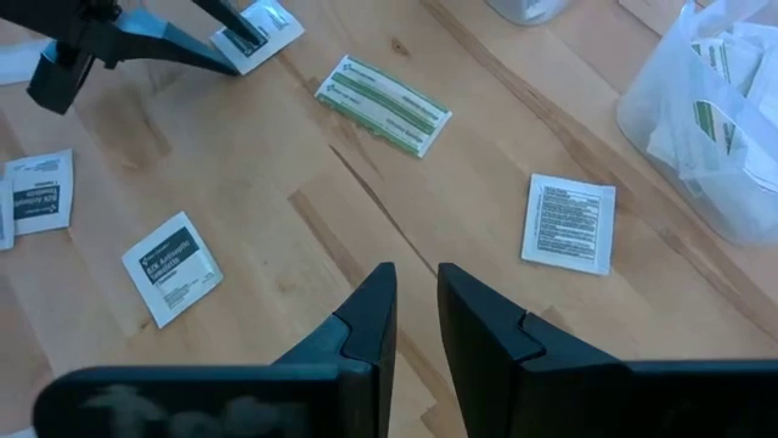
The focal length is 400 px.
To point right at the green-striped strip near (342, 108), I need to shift 4.1 centimeters left and 2.9 centimeters up.
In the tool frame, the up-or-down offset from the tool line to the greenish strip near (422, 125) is 1.9 centimeters up.
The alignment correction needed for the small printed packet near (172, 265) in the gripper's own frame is 14.7 centimeters left and 6.2 centimeters down.
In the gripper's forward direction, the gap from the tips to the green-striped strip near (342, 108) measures 18.6 centimeters.
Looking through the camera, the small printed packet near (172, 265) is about 25.0 centimeters away.
